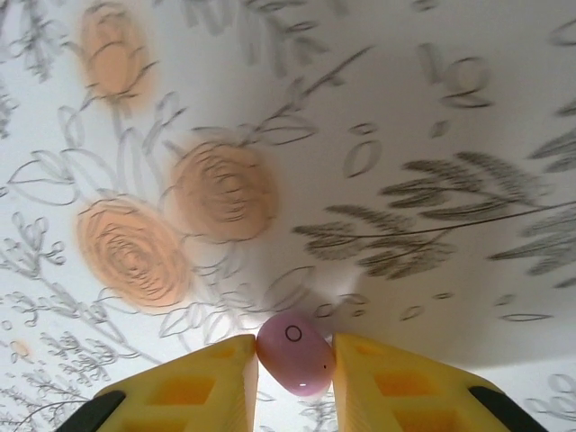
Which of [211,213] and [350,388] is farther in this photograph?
[211,213]

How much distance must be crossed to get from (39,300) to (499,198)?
154 mm

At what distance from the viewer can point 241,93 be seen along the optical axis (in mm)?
74

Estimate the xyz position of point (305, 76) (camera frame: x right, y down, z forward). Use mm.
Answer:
(3, -27, 68)

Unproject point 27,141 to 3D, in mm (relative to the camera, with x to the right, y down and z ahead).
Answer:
(-74, -21, 97)

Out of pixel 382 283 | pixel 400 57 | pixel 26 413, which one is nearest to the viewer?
pixel 400 57

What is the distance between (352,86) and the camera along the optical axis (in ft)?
0.219

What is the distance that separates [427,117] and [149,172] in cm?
6.6

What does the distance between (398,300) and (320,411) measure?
0.174ft

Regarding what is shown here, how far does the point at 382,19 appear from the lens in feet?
0.198

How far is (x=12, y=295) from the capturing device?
13.5 centimetres

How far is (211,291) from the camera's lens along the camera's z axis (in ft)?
0.334

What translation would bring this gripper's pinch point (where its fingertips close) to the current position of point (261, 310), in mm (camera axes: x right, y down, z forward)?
(-9, -9, 6)

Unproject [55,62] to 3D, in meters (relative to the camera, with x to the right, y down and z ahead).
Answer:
(-0.056, -0.037, 0.083)

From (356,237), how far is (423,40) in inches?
1.63

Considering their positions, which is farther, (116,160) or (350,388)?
(116,160)

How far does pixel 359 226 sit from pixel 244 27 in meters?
0.047

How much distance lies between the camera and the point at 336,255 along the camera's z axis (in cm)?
8.4

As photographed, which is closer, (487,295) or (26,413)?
(487,295)

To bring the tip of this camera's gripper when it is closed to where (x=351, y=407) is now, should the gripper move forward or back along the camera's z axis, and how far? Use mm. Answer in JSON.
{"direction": "back", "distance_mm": 26}

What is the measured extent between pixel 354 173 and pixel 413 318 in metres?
0.040

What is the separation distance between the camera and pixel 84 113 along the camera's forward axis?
0.088m

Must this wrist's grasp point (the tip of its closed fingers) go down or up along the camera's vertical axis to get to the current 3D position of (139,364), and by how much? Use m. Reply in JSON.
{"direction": "down", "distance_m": 0.020}

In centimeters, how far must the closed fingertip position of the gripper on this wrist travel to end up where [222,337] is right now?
2.8

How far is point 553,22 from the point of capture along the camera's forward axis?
0.178 ft

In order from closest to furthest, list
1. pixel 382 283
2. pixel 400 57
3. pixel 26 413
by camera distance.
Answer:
1. pixel 400 57
2. pixel 382 283
3. pixel 26 413

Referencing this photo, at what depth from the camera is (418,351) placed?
90mm
